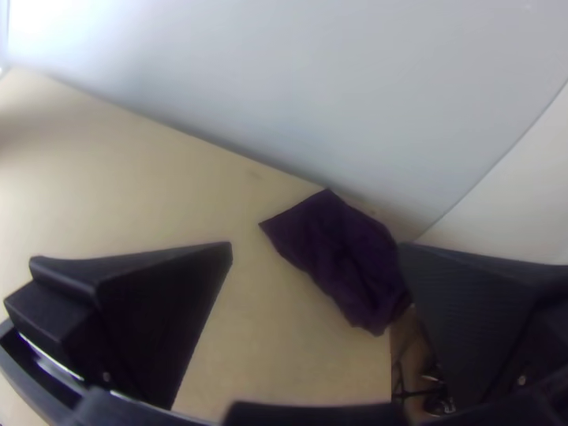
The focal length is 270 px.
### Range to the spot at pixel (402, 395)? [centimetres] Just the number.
109.2

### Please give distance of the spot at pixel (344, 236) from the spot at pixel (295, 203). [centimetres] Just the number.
12.7

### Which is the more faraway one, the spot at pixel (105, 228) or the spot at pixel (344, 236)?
spot at pixel (344, 236)

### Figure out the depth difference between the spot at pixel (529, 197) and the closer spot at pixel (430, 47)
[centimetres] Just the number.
10.3

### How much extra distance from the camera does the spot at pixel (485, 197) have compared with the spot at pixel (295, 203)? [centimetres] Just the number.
10.5

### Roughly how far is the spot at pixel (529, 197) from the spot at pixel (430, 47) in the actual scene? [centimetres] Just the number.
50.4

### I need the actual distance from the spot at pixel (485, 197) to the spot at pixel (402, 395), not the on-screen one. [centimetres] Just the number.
111.4

